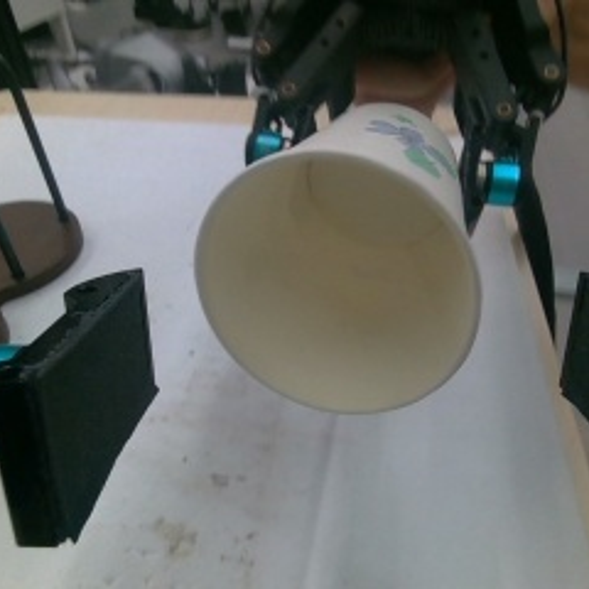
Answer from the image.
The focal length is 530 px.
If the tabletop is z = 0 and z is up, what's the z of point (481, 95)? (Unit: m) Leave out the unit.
0.159
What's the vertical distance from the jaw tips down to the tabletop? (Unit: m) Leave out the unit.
0.147
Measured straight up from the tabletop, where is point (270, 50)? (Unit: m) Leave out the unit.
0.163
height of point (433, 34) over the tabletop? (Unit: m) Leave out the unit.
0.170
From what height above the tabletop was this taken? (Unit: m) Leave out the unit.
0.225
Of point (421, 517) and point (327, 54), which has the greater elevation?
point (327, 54)
